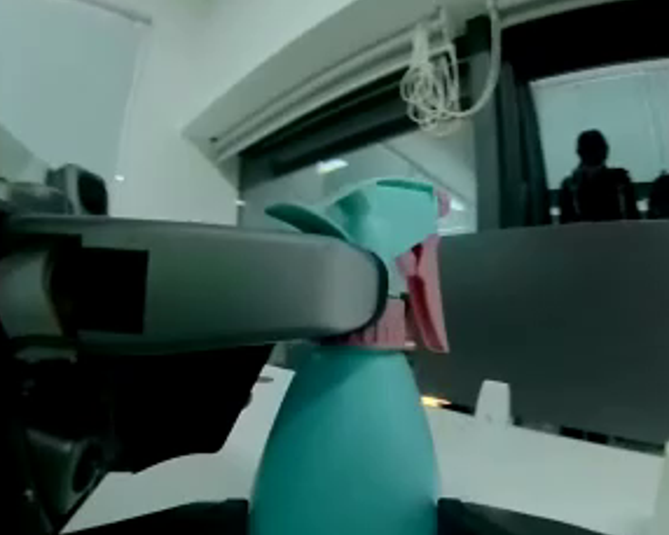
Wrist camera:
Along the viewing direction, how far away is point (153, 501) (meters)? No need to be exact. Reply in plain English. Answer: The z-distance from the camera to point (153, 501) is 0.20 meters.
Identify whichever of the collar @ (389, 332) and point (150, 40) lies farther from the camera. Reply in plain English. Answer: Of the collar @ (389, 332) and point (150, 40), the one farther from the camera is point (150, 40).
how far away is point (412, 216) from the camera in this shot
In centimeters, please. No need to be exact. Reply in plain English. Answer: Point (412, 216) appears at a camera distance of 12 centimeters.
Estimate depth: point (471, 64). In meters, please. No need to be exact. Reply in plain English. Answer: Point (471, 64) lies at roughly 0.90 meters from the camera.
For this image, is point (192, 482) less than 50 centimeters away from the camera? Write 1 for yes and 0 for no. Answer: 1
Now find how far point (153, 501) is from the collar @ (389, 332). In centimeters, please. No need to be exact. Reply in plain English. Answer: As the crow flies, the collar @ (389, 332) to point (153, 501) is 23 centimeters.
